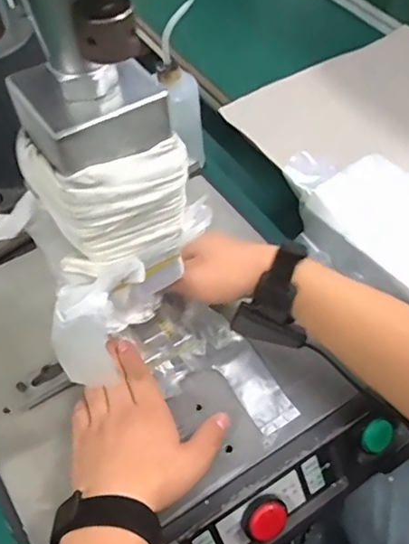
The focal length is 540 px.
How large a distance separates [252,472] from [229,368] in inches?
4.08

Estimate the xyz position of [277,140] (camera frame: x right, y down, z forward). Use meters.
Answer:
(0.110, -0.194, 0.828)

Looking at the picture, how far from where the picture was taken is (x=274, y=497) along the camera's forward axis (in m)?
0.473

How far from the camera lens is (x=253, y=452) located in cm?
46.7

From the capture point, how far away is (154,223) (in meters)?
0.391

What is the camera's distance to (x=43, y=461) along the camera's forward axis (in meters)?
0.479

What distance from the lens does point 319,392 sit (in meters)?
0.508

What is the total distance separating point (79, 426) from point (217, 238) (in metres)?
0.205

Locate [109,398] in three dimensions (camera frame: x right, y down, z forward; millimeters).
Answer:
(-81, 110, 461)

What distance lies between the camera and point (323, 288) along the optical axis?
442 millimetres

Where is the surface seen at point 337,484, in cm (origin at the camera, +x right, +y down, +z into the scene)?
(13.1, 21.0, 50.5)

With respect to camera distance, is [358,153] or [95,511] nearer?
[95,511]

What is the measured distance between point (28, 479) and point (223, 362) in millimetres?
205

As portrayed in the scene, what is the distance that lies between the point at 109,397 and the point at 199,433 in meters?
0.085

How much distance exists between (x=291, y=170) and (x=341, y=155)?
12.5cm

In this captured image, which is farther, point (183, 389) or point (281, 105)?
point (281, 105)

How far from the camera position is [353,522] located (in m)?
0.695

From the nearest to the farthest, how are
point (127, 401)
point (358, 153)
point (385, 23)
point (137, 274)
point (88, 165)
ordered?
point (88, 165)
point (137, 274)
point (127, 401)
point (358, 153)
point (385, 23)

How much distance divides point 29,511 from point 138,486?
0.133 metres

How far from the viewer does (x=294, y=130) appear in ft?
2.653

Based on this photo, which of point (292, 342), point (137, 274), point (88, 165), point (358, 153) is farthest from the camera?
point (358, 153)

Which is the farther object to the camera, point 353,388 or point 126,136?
point 353,388

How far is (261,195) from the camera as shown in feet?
2.607
